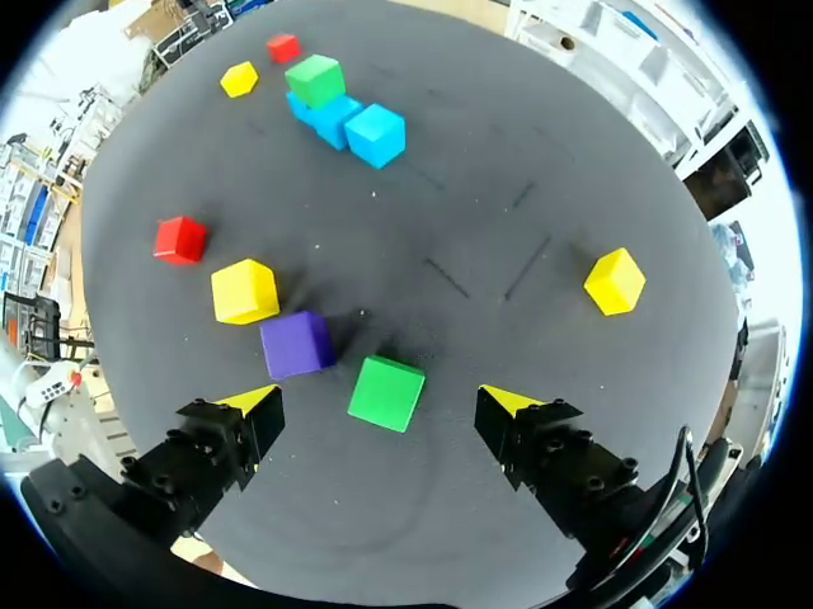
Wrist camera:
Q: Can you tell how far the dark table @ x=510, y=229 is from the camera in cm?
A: ~15.9 cm.
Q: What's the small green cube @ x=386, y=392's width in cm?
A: ~2.9 cm.
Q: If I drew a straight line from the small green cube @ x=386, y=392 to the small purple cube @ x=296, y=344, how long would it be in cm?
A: ~5.0 cm.
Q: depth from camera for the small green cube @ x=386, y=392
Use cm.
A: ~11.8 cm.
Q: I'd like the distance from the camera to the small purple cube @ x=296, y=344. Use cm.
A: ~12.6 cm.
